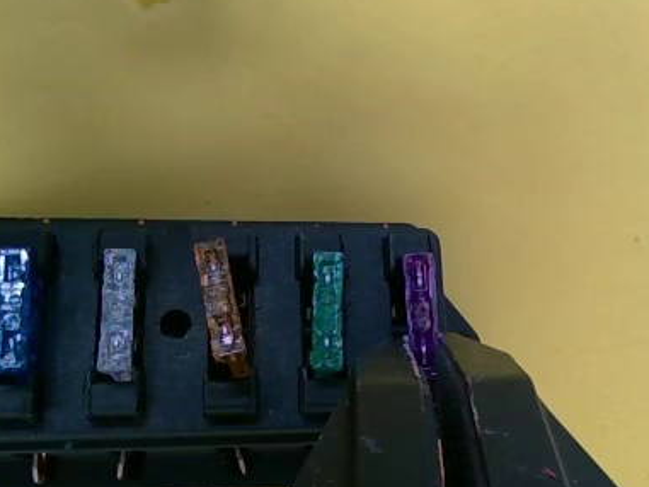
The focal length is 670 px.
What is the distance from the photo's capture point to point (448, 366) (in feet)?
0.292

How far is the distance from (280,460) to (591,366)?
0.069m

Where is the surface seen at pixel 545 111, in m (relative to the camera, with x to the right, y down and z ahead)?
(0.051, -0.030, 0.157)

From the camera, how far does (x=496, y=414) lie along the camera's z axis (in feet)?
0.234

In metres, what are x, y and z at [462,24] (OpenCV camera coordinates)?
(0.033, -0.051, 0.163)

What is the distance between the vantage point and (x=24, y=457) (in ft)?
0.359

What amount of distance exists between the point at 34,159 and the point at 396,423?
0.345ft

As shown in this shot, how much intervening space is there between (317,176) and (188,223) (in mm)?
39

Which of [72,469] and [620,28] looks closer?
[72,469]

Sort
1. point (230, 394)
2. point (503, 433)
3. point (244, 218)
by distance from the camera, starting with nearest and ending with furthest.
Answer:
1. point (503, 433)
2. point (230, 394)
3. point (244, 218)

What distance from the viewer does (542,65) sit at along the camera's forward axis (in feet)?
0.528

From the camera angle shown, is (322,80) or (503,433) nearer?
(503,433)

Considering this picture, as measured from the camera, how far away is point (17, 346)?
0.338 feet

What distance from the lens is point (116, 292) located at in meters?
0.109

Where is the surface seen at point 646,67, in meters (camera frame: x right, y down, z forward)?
(0.078, -0.043, 0.164)

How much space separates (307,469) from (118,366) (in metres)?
0.047

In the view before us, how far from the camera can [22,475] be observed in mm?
113

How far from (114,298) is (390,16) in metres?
0.095

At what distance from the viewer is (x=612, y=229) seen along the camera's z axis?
0.148 m

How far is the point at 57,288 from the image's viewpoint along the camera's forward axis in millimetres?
112

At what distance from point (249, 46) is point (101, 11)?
33 mm

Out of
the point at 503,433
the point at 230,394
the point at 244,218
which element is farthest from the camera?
the point at 244,218

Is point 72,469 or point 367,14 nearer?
point 72,469
